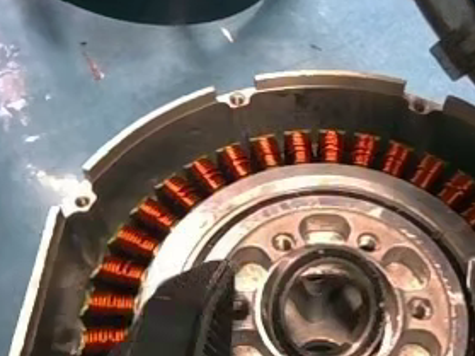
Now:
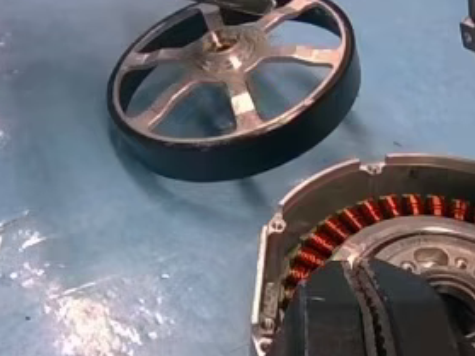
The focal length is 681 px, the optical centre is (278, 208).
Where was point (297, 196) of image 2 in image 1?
[115, 154]
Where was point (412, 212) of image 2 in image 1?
[295, 158]
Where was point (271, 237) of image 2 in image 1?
[71, 223]
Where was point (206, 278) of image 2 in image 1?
hidden
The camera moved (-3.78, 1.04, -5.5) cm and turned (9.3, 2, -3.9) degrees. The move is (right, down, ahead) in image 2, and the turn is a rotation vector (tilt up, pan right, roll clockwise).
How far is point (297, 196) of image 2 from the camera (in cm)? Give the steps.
Match in image 1: (115, 154)
Lens distortion: small
With the camera's turn undone = (115, 154) rotated by (-9.3, -2, 3.9) degrees = (90, 253)
Disparity in x = 90 − 297 = -207 px
Pixels from centre = 90 − 278 = -188 px
Depth = (focal length × move right − pixels from centre × move ahead) ÷ disparity = (681 × (-3.78) − (-188) × (-5.5)) ÷ (-207) = (-2574.18 − 1034) ÷ (-207) = -3608.18 ÷ (-207) = 17.4 cm
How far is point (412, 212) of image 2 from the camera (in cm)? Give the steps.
Match in image 1: (295, 158)
Lens distortion: small
With the camera's turn undone = (295, 158) rotated by (-9.3, -2, 3.9) degrees = (271, 269)
Disparity in x = 271 − 412 = -141 px
Pixels from centre = 271 − 278 = -7 px
Depth = (focal length × move right − pixels from centre × move ahead) ÷ disparity = (681 × (-3.78) − (-7) × (-5.5)) ÷ (-141) = (-2574.18 − 38.5) ÷ (-141) = -2612.68 ÷ (-141) = 18.5 cm
